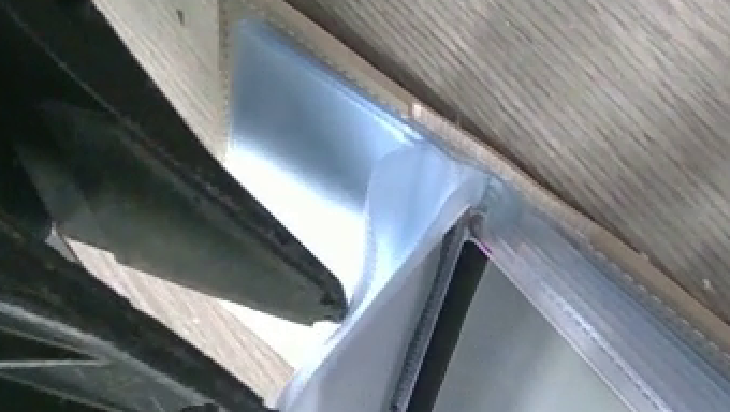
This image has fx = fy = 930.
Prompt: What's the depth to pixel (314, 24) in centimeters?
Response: Approximately 20.4 cm

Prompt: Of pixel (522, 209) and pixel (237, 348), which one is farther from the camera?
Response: Pixel (237, 348)

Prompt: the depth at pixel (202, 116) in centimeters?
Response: Approximately 25.7 cm

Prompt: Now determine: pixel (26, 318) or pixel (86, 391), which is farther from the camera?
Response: Pixel (86, 391)

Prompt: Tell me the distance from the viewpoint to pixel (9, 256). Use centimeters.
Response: Approximately 15.7 cm

